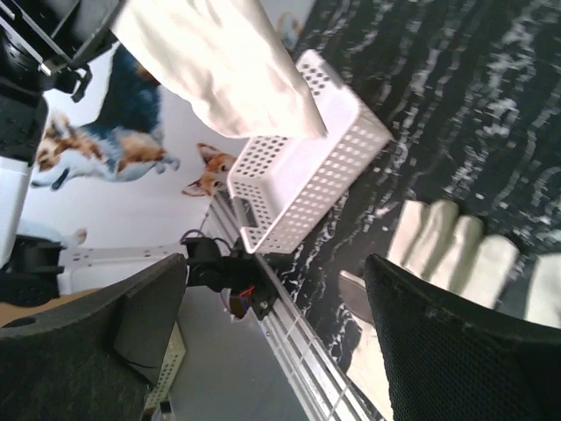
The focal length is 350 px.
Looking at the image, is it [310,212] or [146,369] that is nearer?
[146,369]

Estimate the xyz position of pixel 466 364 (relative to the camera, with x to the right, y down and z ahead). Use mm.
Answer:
(38, 31, 69)

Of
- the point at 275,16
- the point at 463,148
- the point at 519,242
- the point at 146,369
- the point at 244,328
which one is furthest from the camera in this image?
the point at 275,16

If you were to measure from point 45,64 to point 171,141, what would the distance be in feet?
1.77

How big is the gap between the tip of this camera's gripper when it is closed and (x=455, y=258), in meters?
0.29

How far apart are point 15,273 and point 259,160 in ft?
1.43

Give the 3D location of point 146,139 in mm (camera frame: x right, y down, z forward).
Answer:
(-312, -173, 795)

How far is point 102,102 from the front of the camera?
0.72 meters

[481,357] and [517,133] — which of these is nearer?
[481,357]

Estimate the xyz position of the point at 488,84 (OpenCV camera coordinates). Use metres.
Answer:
(0.239, -0.150, 0.392)

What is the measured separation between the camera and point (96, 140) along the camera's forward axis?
749 millimetres

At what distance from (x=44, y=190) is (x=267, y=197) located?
500 mm

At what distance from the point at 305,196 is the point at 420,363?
0.43 m

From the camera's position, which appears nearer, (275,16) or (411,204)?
(411,204)

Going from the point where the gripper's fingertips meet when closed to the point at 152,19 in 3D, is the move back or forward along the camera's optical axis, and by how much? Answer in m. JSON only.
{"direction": "forward", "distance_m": 0.100}

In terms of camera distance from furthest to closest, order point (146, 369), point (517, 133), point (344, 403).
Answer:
point (344, 403) → point (517, 133) → point (146, 369)

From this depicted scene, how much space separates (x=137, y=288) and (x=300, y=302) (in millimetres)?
495

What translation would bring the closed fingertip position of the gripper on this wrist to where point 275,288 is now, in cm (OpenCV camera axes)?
(-0.7, 11.6, 48.2)

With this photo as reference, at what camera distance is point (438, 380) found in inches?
3.19

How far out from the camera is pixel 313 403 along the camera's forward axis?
1.637 ft

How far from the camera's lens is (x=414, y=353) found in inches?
3.74

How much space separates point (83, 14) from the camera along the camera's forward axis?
0.26m

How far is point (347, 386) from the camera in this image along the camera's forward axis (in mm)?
460

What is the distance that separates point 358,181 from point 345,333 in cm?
22.3

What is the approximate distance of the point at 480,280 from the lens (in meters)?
0.34

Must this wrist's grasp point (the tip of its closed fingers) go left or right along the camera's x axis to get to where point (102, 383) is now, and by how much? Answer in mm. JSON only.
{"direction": "left", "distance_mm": 39}

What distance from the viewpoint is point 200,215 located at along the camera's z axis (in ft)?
3.13
